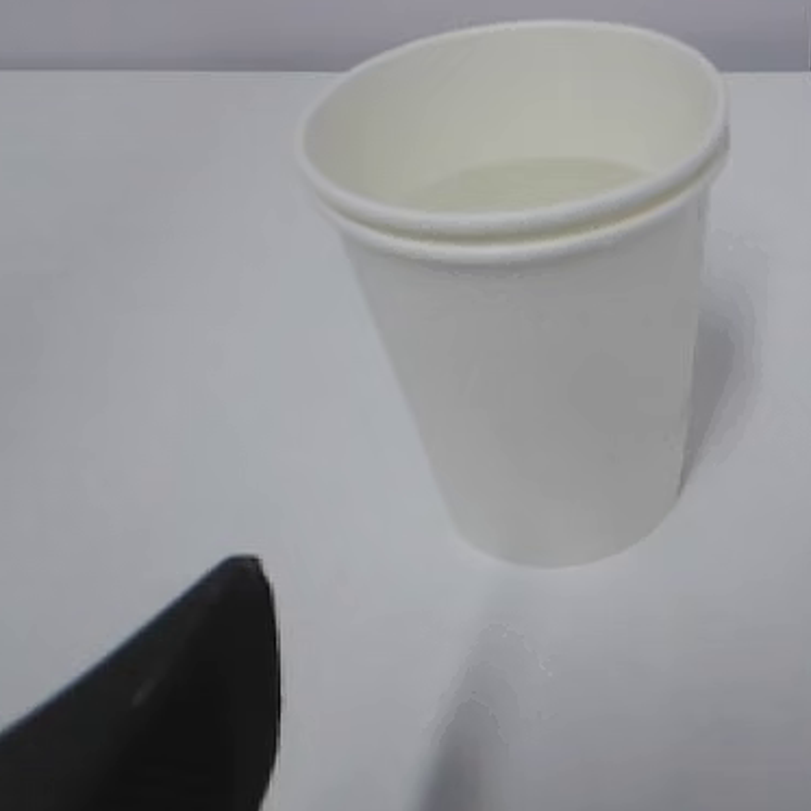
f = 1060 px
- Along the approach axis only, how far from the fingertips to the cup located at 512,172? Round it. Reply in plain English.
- 12 cm along the approach axis.
